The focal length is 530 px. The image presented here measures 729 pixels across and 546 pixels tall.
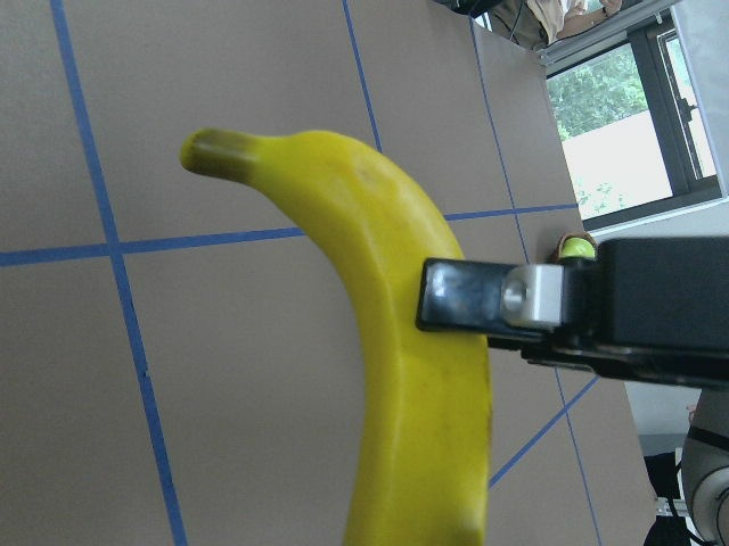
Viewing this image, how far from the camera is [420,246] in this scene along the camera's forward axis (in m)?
0.171

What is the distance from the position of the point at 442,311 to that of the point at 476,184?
81.8 cm

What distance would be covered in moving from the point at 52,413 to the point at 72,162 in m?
0.189

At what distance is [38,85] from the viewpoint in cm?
40.1

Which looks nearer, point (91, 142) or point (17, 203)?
point (17, 203)

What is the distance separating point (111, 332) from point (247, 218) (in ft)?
0.583

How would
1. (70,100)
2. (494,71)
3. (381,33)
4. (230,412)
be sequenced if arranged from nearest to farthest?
1. (70,100)
2. (230,412)
3. (381,33)
4. (494,71)

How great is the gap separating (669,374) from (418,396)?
2.92 inches

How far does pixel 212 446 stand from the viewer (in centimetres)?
45.0

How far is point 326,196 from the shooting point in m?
0.176

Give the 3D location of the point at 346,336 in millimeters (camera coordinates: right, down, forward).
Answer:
(-20, 70, 604)

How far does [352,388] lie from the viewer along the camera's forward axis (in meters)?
0.593

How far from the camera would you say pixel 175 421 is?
0.430 m

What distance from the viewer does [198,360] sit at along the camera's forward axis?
18.00 inches

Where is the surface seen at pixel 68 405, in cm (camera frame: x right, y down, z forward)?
(-20.9, 9.2, 37.3)

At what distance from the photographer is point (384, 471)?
0.153 m

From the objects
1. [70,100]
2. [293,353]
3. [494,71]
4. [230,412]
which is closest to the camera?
[70,100]

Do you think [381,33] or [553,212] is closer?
[381,33]

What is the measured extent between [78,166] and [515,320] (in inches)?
15.53

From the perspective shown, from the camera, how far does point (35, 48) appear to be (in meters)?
0.406

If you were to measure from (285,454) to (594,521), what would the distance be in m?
0.795

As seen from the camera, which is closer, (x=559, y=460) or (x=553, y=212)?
(x=559, y=460)

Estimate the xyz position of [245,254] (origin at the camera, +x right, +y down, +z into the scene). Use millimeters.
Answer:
(-117, -21, 518)
